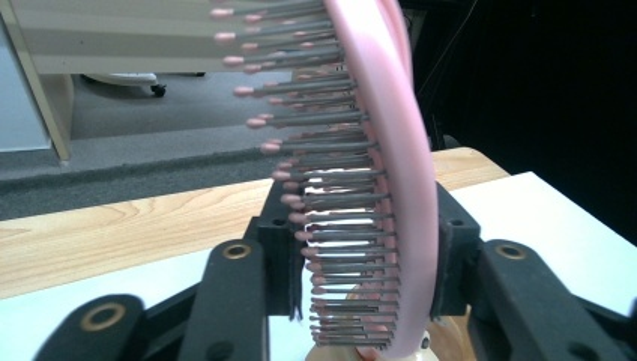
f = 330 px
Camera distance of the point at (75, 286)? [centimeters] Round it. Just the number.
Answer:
23
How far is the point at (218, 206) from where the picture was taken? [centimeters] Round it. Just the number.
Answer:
33
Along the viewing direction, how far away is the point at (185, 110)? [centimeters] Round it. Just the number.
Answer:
158
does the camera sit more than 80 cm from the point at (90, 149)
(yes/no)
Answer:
Yes
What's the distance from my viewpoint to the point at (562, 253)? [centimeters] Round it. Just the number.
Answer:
35
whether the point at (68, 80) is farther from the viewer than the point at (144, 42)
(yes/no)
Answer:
Yes
